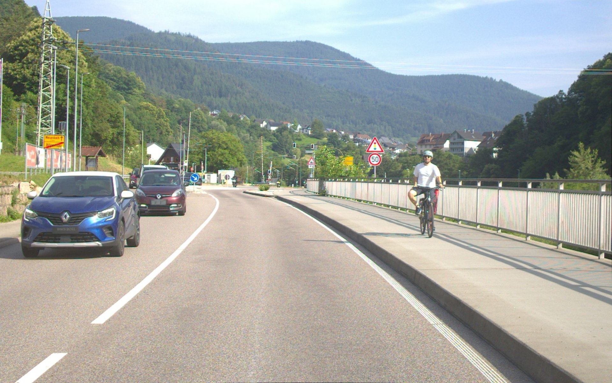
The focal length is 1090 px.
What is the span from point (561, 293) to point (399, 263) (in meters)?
5.84

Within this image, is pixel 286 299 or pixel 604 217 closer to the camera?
pixel 286 299

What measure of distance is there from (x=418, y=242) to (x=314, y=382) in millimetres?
13311

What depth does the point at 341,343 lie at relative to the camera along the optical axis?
9.88 m

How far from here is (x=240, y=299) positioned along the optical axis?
13229 millimetres

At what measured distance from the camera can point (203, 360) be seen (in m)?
8.88

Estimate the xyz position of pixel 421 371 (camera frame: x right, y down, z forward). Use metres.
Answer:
(0.90, 1.40, 8.36)

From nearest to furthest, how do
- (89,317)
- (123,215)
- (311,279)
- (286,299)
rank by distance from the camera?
(89,317)
(286,299)
(311,279)
(123,215)

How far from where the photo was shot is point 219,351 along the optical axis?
9389 mm

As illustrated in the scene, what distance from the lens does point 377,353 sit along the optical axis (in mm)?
9296

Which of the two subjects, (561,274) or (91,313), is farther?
(561,274)

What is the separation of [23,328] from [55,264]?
308 inches

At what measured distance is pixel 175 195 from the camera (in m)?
38.8

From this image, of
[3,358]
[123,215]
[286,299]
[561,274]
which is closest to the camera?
[3,358]

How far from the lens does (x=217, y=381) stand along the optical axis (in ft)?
26.3

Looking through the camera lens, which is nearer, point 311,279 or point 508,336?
point 508,336

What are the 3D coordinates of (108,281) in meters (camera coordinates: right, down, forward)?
(-2.75, 1.31, 15.35)

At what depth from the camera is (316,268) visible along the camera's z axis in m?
17.7

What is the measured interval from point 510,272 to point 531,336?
18.5ft

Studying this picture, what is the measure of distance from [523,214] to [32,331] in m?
14.0

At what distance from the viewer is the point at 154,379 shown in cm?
802

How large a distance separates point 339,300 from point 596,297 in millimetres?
3134

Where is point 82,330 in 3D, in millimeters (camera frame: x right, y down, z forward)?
(-2156, 1375, 10615)
